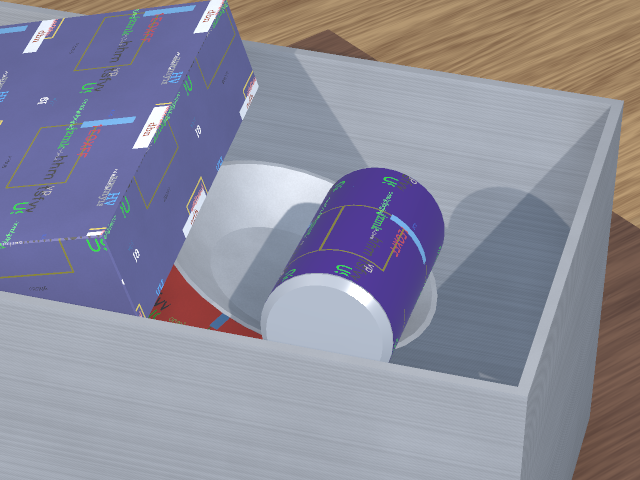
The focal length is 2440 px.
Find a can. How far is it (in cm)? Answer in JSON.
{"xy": [358, 267], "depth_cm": 117.1}
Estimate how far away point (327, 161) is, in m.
1.374
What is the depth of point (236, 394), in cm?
114.8
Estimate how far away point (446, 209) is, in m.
1.371
